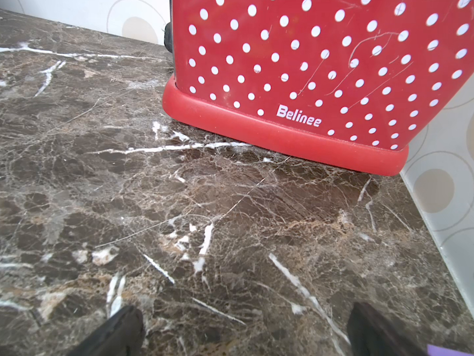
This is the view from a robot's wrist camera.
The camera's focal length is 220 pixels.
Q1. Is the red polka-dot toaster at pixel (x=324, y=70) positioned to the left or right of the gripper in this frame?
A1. The red polka-dot toaster at pixel (x=324, y=70)? right.

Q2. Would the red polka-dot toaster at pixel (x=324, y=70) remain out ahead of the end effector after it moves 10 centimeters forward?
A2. yes

